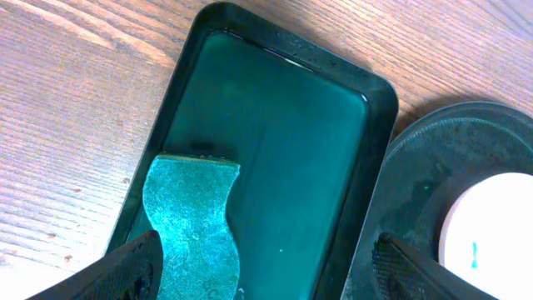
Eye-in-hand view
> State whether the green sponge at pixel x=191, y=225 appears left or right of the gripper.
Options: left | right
left
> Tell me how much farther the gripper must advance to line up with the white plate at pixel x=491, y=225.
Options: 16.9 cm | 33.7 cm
16.9 cm
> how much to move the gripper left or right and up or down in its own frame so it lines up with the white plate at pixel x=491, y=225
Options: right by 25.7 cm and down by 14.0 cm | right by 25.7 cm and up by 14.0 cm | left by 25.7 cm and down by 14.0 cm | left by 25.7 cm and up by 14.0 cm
right by 25.7 cm and down by 14.0 cm
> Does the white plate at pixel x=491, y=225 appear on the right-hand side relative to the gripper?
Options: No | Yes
Yes
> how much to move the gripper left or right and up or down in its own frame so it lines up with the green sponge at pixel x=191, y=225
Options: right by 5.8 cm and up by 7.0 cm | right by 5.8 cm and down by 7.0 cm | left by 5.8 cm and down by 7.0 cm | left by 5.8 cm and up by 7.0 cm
left by 5.8 cm and down by 7.0 cm
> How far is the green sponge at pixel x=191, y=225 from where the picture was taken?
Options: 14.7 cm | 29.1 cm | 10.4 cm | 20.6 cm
20.6 cm
